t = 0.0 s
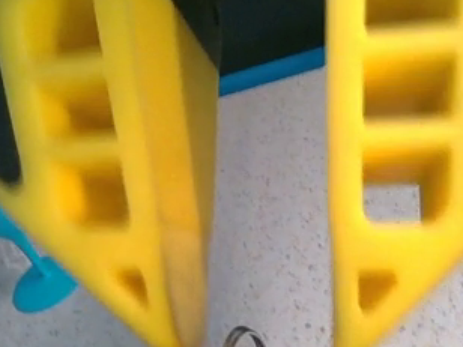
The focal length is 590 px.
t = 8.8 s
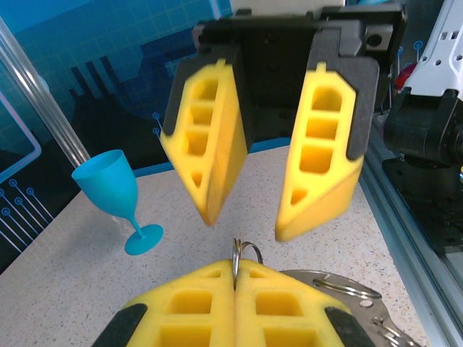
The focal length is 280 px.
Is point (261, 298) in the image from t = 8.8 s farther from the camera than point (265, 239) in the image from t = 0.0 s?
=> No.
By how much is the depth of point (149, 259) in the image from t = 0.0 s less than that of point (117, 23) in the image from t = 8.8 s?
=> 53.2 cm.
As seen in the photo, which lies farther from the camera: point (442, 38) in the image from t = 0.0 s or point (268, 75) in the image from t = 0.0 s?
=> Point (268, 75) in the image from t = 0.0 s.
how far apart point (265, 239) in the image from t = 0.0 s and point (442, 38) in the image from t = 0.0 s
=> 38.0 cm.
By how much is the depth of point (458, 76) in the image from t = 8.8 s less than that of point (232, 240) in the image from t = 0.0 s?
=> 16.6 cm.
